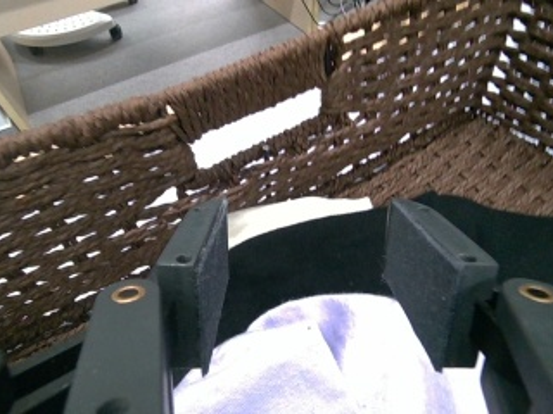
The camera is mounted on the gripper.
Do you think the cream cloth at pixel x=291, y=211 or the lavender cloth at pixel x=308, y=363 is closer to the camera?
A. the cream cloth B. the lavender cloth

B. the lavender cloth

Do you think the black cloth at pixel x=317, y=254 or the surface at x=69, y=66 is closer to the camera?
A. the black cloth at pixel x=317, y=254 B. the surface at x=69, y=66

A. the black cloth at pixel x=317, y=254

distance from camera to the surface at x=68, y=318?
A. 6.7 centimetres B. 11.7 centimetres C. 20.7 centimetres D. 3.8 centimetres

C. 20.7 centimetres

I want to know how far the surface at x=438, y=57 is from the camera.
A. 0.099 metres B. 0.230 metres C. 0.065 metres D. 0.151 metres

B. 0.230 metres

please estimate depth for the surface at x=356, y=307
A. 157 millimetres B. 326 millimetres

A. 157 millimetres

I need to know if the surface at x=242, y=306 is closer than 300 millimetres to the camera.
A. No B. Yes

B. Yes

